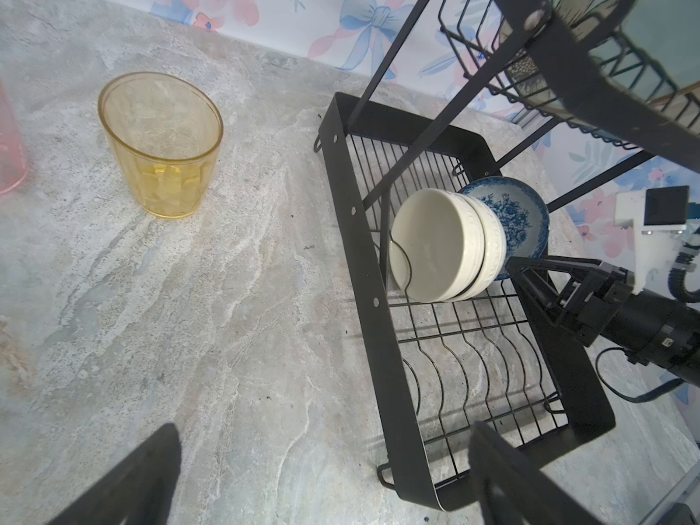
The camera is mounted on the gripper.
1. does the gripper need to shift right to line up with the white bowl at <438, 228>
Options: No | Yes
Yes
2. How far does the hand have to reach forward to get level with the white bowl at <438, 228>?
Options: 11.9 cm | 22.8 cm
22.8 cm
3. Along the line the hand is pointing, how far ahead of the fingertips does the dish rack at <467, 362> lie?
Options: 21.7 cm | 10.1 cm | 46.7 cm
21.7 cm
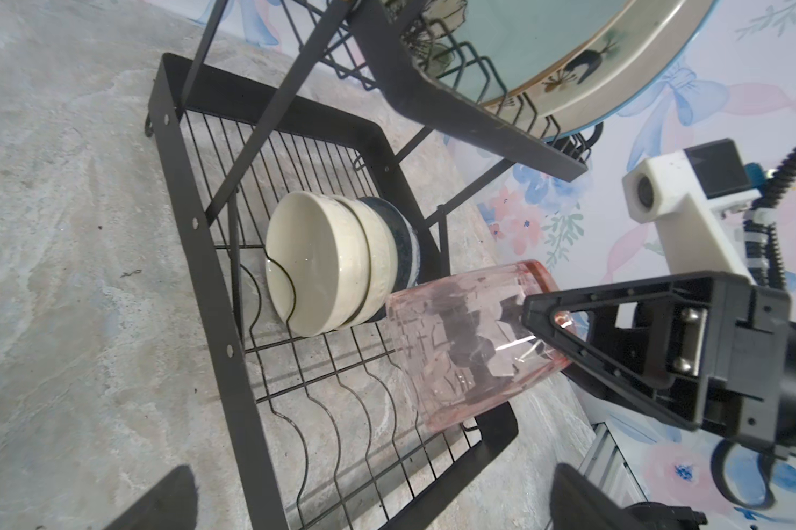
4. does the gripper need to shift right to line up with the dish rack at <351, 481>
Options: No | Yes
No
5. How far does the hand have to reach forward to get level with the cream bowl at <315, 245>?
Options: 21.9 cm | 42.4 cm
21.9 cm
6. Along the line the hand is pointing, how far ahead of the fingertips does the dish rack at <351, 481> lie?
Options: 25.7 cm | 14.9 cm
14.9 cm
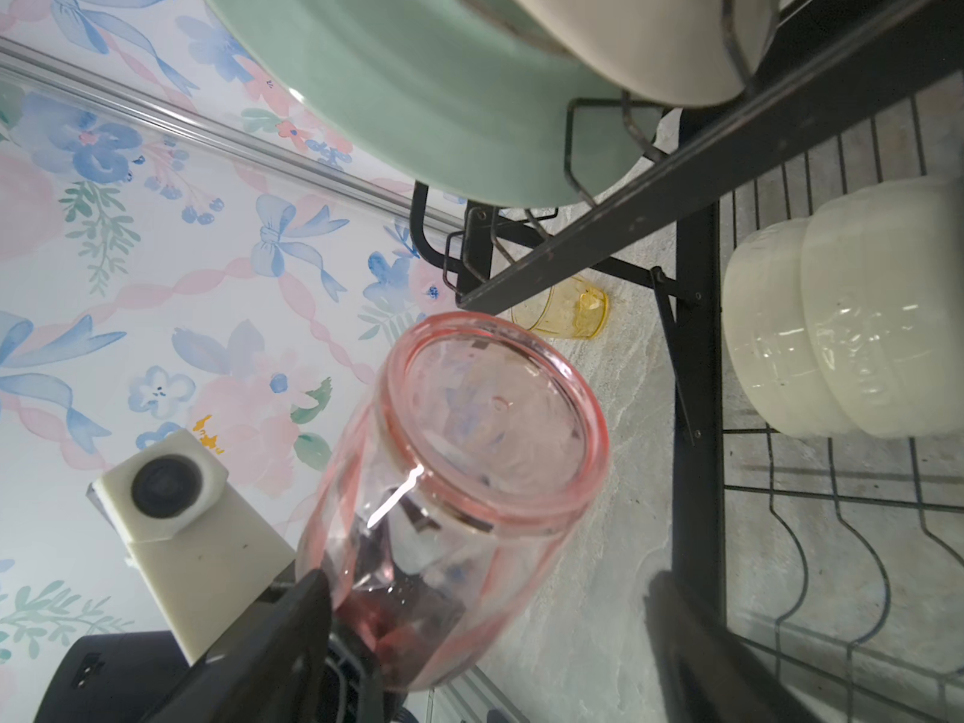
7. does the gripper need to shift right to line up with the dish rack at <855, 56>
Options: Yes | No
Yes
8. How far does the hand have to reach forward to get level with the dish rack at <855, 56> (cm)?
1.6 cm
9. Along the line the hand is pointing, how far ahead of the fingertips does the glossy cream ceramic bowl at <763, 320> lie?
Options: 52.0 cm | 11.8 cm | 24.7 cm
11.8 cm
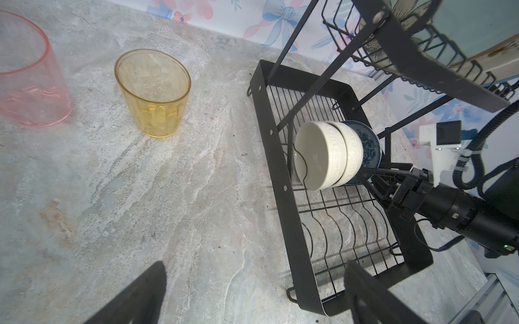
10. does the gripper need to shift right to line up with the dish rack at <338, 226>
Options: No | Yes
Yes
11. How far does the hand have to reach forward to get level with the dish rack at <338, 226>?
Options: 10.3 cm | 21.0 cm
21.0 cm
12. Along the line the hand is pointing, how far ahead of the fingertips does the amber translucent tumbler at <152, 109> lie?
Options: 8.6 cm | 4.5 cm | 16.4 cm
16.4 cm
